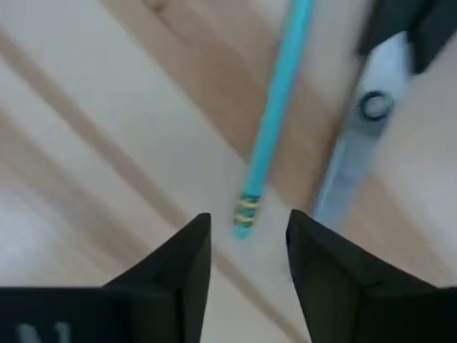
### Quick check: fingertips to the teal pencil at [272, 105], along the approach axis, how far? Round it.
About 0.02 meters

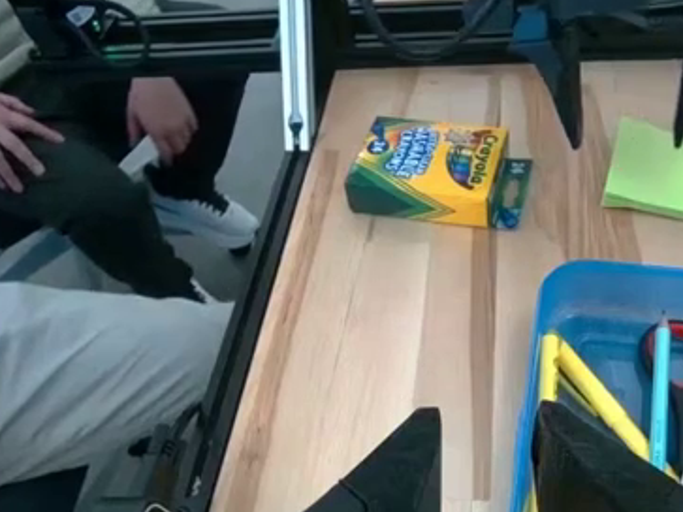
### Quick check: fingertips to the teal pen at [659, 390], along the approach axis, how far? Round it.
About 0.18 meters

